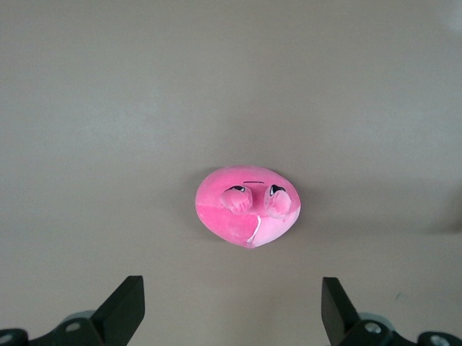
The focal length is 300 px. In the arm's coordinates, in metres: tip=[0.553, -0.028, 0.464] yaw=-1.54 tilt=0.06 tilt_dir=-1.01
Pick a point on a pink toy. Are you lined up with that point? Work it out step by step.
Pink toy: at (248, 207)
Spot straight below the gripper: (236, 209)
Offset right in the picture ≈ 0.019 m
Offset up in the picture ≈ 0.001 m
Picture right, in the arm's axes = (cos(yaw), sin(yaw)) = (cos(-1.54), sin(-1.54)) = (0.031, -1.000)
Picture up, in the arm's axes = (-sin(yaw), cos(yaw)) = (1.000, 0.031)
Move = offset right * picture right + offset up * picture up = 0.019 * (0.031, -1.000) + 0.001 * (1.000, 0.031) = (0.002, -0.019) m
Goal = tip + move = (0.553, -0.028) + (0.002, -0.019) = (0.555, -0.047) m
Distance to move = sqrt(0.002^2 + (-0.019)^2) = 0.019 m
Lined up (within 0.02 m)? 0.019 < 0.02, so yes
